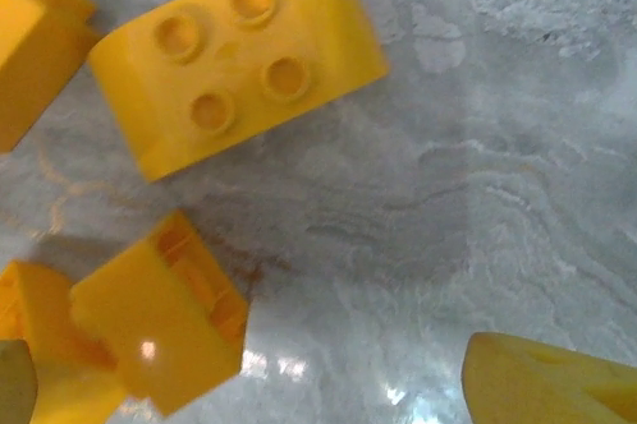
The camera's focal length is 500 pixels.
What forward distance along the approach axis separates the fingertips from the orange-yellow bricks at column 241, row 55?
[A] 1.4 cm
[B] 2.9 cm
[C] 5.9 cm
[B]
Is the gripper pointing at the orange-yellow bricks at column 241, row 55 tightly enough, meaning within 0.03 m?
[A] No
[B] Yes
[A]
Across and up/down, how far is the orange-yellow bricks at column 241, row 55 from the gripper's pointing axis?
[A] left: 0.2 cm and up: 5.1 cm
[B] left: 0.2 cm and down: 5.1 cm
[A]
